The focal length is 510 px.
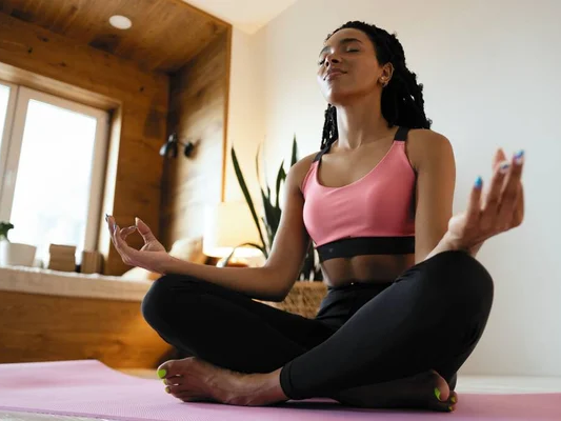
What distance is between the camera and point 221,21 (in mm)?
3690

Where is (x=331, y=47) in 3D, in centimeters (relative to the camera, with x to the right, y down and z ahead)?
(12, -37, 118)

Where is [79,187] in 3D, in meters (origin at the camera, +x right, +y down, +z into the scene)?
(-1.48, -0.17, 3.83)

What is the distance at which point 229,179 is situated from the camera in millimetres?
3490

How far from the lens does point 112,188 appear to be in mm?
3800

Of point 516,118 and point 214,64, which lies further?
point 214,64

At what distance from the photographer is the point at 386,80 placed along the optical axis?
47.6 inches

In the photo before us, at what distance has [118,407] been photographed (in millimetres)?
862

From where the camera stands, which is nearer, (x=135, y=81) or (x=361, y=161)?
(x=361, y=161)

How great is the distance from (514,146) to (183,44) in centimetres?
267

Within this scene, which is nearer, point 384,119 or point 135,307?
point 384,119

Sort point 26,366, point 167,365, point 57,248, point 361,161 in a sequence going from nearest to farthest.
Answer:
point 167,365 → point 361,161 → point 26,366 → point 57,248

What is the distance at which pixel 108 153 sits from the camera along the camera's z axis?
3.96m

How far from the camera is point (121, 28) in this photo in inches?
145

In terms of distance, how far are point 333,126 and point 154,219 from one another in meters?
2.93

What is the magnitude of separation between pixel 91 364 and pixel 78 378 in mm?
435

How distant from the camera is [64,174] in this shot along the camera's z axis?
3794 mm

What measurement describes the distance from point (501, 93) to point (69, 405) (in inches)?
78.6

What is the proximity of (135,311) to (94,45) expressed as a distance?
2200 mm

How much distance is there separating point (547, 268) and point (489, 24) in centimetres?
111

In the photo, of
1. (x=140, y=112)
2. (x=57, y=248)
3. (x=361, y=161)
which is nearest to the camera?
(x=361, y=161)

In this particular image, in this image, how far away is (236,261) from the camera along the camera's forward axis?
2855 mm

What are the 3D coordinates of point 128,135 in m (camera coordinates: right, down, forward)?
(-1.15, -0.57, 3.94)
